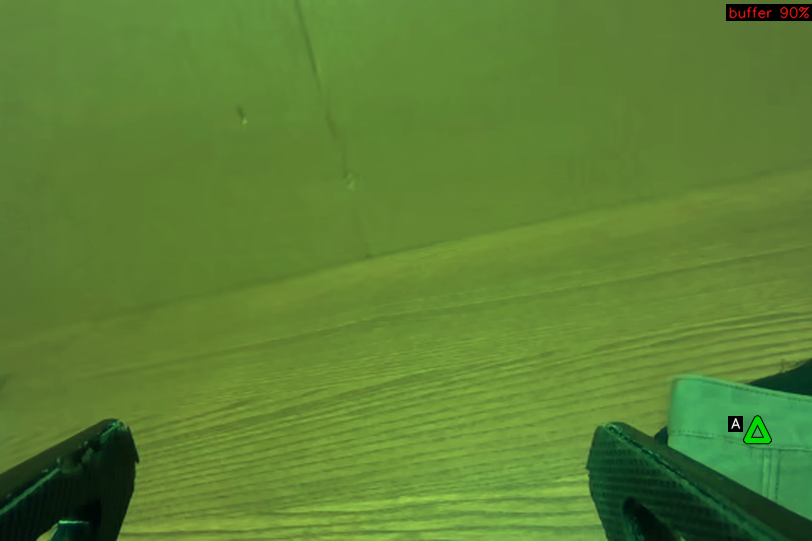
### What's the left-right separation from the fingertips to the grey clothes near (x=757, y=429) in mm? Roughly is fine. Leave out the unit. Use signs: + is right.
+208

